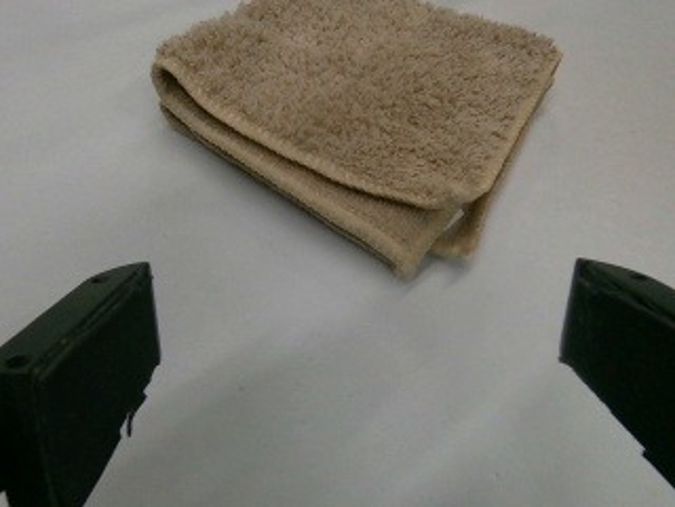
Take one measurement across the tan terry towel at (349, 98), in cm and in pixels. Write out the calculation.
Real size: about 12.6 cm
Edge pixels: (194, 27), (501, 169)
Apparent size = sqrt((501 - 194)^2 + (169 - 27)^2) = 338 px
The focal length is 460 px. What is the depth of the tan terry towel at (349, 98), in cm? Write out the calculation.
Distance from the camera = focal length * real size / apparent size = 460 * 12.6 / 338 = 17.1 cm
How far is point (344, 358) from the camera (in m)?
0.14
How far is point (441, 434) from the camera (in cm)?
12.7
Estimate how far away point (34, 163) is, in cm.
16.5
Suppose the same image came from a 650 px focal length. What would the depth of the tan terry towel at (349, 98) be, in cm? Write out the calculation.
Distance from the camera = focal length * real size / apparent size = 650 * 12.6 / 338 = 24.2 cm
